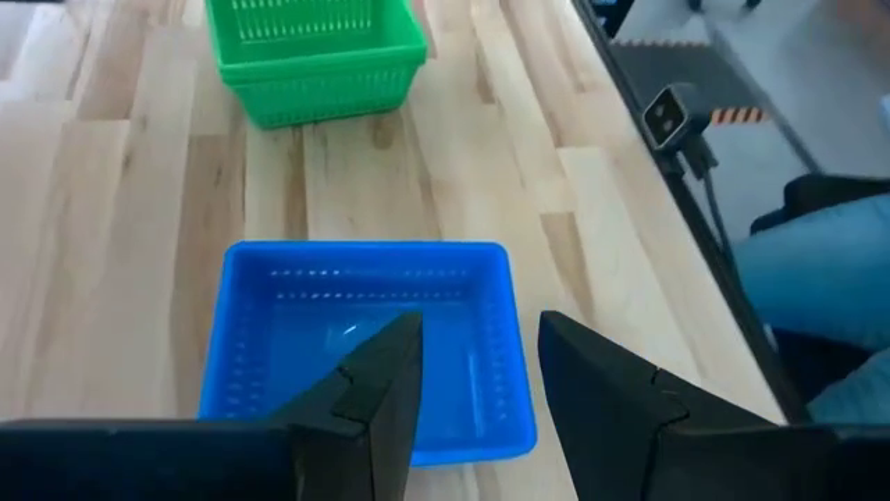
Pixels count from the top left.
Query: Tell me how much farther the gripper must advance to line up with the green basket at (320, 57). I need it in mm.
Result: About 251 mm, forward only.
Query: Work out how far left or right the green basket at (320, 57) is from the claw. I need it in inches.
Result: It's 4.0 in to the left.
